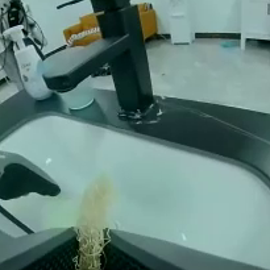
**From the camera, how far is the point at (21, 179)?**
Roughly 25.8 cm

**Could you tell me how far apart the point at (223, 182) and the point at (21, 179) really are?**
Roughly 26.5 cm

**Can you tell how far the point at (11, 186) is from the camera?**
Roughly 25.3 cm

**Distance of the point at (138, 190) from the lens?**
Roughly 22.6 cm

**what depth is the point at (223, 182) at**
Roughly 21.1 cm

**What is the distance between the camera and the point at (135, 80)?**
Roughly 26.7 cm

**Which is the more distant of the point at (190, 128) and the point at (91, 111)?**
The point at (91, 111)

